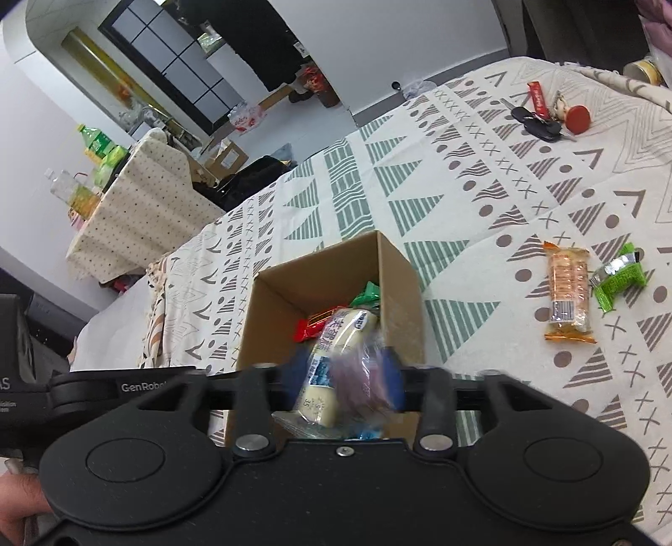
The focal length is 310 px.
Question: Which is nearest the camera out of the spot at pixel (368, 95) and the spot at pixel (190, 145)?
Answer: The spot at pixel (368, 95).

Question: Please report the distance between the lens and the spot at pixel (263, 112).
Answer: 7.6ft.

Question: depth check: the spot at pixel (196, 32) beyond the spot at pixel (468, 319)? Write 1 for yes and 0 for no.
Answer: 1

